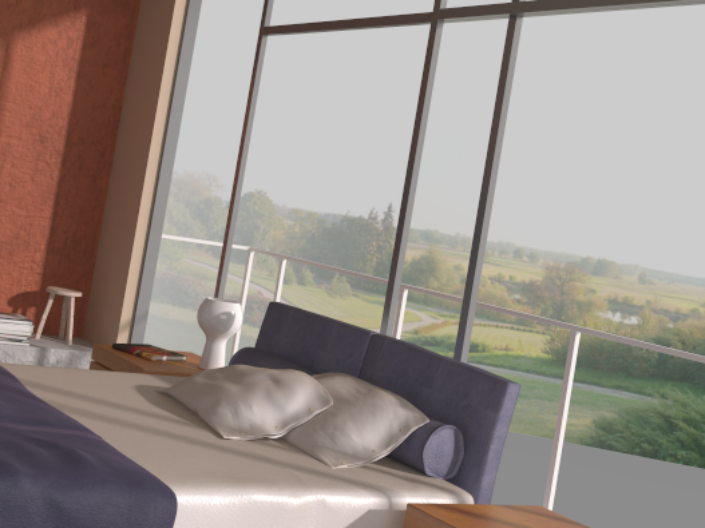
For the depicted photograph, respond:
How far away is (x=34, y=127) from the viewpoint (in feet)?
25.5

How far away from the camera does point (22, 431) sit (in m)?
3.62

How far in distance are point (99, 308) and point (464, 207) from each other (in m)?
16.9

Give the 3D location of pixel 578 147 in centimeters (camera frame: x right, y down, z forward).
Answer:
(454, -235, 2407)

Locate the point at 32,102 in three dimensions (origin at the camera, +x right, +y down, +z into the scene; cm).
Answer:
(-213, -107, 774)

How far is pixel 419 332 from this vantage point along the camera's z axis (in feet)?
80.2

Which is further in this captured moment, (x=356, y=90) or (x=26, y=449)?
(x=356, y=90)

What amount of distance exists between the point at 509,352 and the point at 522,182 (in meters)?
3.43

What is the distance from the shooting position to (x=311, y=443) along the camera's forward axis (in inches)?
166

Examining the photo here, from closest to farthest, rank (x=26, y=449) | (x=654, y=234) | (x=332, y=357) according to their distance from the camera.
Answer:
(x=26, y=449)
(x=332, y=357)
(x=654, y=234)

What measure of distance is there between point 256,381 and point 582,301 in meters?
20.3

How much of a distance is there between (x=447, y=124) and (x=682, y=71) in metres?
4.76

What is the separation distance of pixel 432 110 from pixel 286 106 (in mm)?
3027

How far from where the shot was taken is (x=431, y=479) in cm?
417

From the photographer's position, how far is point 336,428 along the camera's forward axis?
14.0 feet

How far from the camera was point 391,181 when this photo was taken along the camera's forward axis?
2443cm

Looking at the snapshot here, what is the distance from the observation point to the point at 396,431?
4.24m

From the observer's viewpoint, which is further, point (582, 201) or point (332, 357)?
point (582, 201)

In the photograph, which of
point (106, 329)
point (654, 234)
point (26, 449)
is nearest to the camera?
point (26, 449)

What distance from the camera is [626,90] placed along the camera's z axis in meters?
24.0

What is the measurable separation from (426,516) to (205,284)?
70.2 ft

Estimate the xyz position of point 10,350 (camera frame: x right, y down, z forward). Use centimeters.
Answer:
(-212, 54, 729)

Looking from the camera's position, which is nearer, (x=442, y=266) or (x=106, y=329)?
(x=106, y=329)
